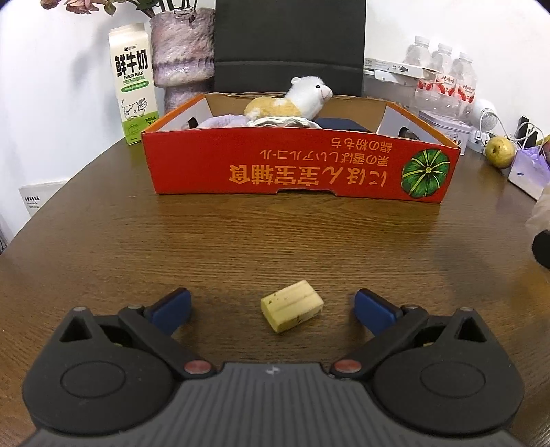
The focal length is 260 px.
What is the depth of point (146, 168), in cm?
32.1
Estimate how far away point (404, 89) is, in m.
0.376
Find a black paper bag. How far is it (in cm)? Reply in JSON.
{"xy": [289, 44], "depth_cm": 34.5}
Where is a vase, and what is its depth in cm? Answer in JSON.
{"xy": [182, 52], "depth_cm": 34.2}
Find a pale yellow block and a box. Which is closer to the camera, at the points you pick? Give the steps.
Pale yellow block: at (292, 309), depth ≈ 14.0 cm
Box: at (298, 171), depth ≈ 23.7 cm
Depths: 14.0 < 23.7
Closer: pale yellow block
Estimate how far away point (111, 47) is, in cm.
28.6
